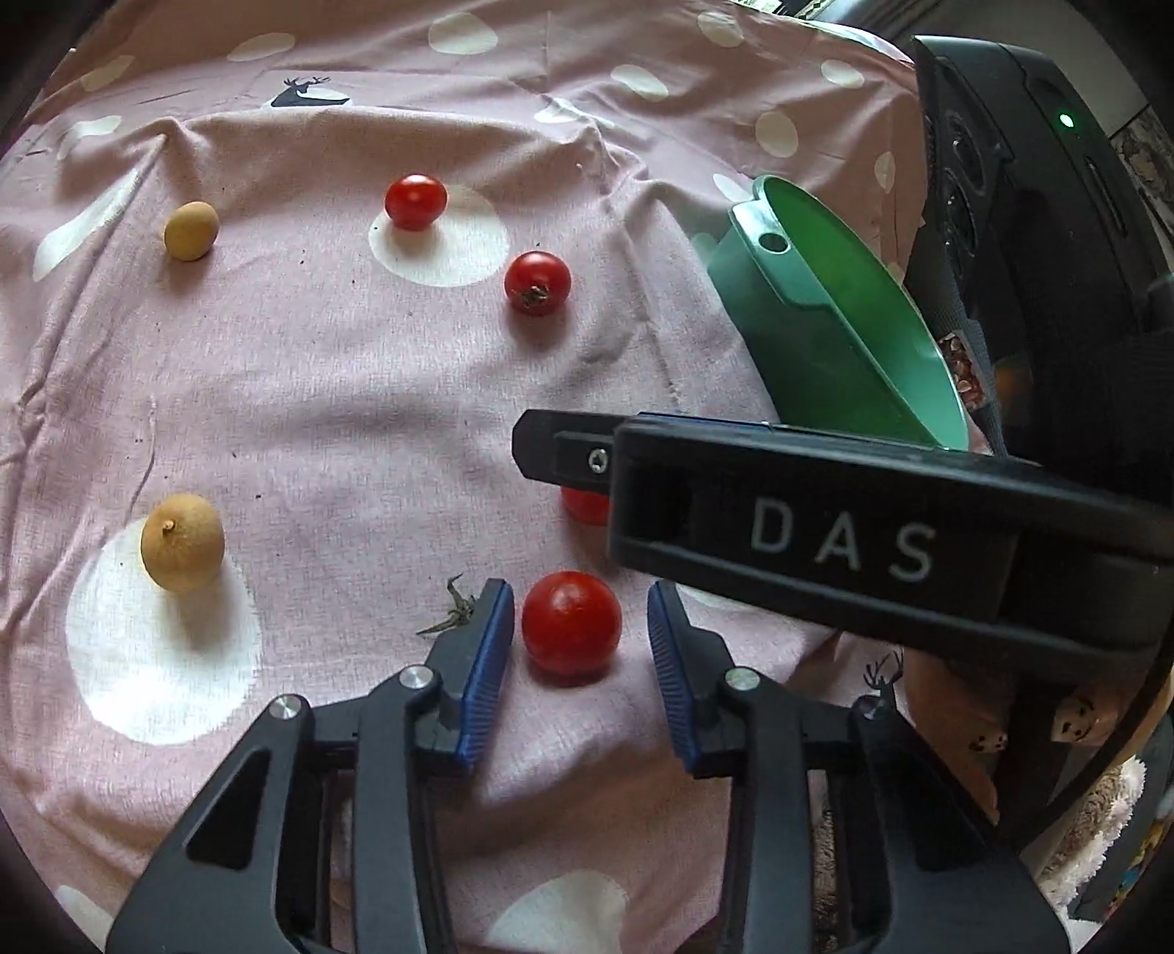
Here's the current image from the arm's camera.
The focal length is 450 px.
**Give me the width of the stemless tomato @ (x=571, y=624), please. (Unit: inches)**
I'd put it at 1.1 inches.

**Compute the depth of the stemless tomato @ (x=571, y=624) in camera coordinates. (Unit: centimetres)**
Estimated at 11.1 centimetres.

